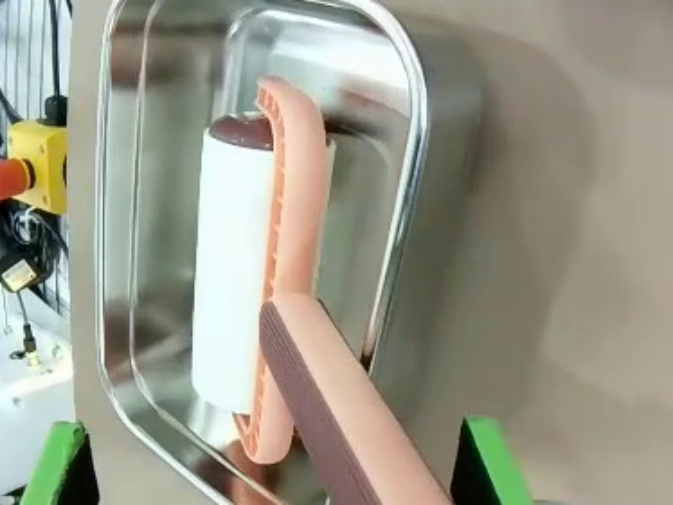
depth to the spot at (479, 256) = 21 cm
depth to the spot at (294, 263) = 19 cm
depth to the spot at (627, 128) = 17 cm
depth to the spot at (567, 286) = 19 cm
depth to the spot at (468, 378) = 22 cm
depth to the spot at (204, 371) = 23 cm
